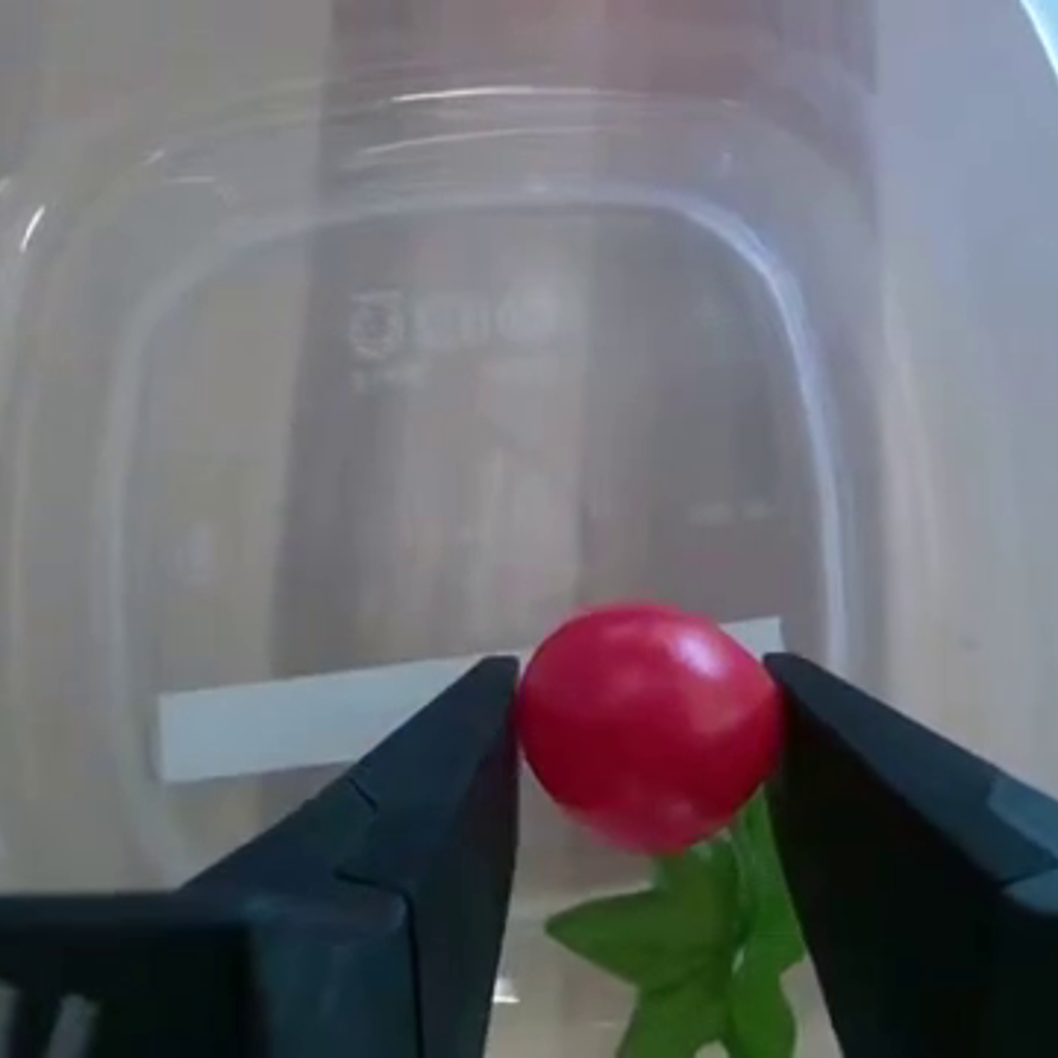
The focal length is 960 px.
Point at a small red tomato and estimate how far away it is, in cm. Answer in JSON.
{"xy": [648, 721], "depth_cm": 8.8}
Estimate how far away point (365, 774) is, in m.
0.07
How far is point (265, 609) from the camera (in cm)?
13.9
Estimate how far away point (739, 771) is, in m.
0.09
